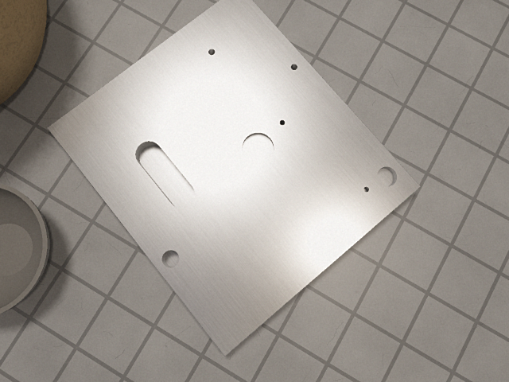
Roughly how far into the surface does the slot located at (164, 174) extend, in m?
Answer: 0.011 m.
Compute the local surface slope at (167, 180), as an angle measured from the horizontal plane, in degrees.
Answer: 0°.
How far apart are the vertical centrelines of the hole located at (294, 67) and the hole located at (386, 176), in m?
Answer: 0.110 m.
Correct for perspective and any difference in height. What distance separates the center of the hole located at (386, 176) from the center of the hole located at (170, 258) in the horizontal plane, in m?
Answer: 0.169 m.
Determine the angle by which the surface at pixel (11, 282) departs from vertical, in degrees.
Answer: 48°.
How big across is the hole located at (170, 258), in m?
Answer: 0.012 m.
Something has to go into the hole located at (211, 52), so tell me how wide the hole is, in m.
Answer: 0.005 m.
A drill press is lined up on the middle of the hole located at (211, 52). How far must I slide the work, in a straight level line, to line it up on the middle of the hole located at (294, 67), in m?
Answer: 0.065 m.
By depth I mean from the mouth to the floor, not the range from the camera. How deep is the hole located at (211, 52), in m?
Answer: 0.008 m.
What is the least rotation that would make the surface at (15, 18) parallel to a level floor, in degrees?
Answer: 81°.
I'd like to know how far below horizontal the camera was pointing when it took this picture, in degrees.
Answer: 81°.
